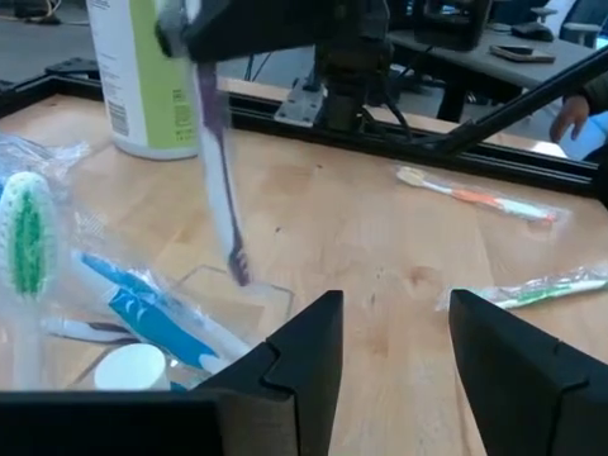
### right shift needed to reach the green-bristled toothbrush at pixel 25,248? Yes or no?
No

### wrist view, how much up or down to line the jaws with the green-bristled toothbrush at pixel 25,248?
1.9 cm up

